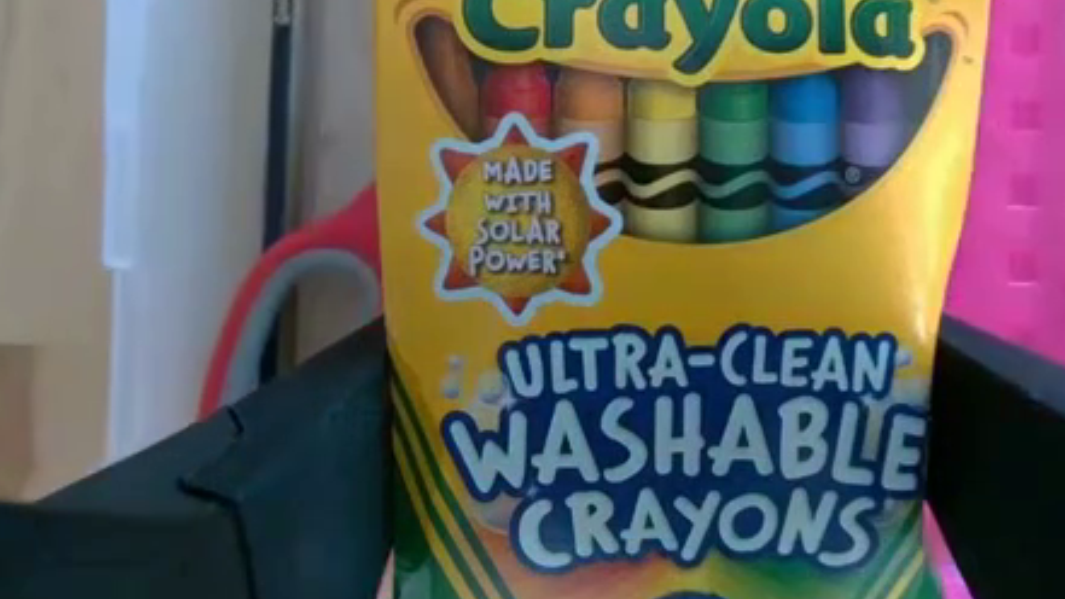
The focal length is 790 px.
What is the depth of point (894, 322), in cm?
8.4
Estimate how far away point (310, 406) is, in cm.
7.5
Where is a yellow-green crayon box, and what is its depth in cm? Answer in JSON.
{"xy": [679, 100], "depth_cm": 8.1}
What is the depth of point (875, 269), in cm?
8.4
